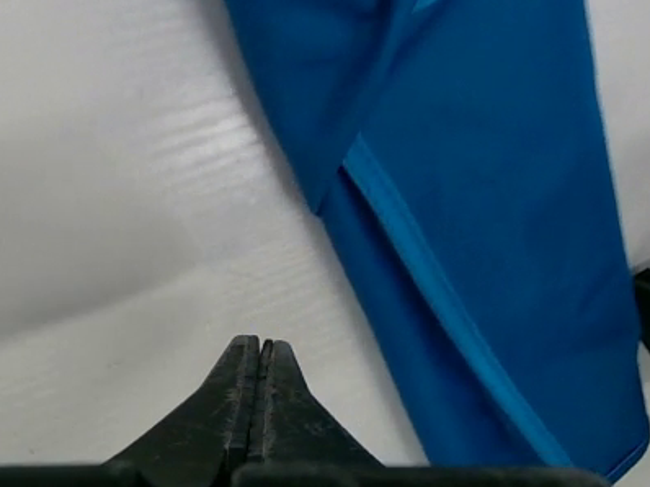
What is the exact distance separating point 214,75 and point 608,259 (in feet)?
0.523

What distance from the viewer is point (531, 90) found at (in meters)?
0.191

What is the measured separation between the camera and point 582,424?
260 millimetres

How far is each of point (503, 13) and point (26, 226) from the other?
13.4cm

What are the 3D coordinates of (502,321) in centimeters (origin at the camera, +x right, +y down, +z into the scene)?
(6.0, 2.6, 21.9)

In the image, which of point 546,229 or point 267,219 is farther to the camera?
point 546,229

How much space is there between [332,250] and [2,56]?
0.100 m

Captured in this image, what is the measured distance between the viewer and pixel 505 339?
220 millimetres

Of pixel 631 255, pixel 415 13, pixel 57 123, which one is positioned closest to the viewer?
pixel 57 123

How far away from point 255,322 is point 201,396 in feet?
0.273

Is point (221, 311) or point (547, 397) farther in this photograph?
point (547, 397)

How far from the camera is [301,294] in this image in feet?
0.625

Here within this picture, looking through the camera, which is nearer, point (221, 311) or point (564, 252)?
point (221, 311)

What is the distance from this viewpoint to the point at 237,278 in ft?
0.583

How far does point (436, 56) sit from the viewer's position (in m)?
0.173

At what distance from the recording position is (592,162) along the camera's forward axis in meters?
0.215

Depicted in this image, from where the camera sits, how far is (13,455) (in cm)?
16.7

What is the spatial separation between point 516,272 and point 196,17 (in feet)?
0.431

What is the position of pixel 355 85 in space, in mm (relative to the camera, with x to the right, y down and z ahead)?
(7, -37, 155)

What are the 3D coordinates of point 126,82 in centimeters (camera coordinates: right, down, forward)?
(-4.5, -3.6, 14.3)

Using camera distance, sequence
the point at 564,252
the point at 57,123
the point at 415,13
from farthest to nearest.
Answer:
the point at 564,252 > the point at 415,13 > the point at 57,123

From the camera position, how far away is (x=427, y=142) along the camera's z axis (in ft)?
0.596

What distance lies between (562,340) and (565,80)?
95 millimetres
